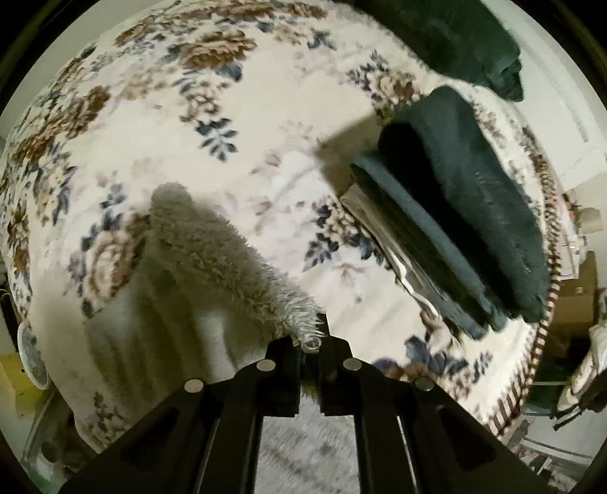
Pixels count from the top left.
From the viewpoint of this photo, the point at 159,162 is 29 cm away.
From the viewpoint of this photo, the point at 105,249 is 26 cm away.
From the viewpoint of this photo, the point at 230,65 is 34 cm away.
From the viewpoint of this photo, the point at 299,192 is 32 cm away.
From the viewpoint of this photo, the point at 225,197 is 30 cm away.
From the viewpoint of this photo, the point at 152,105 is 30 cm away.
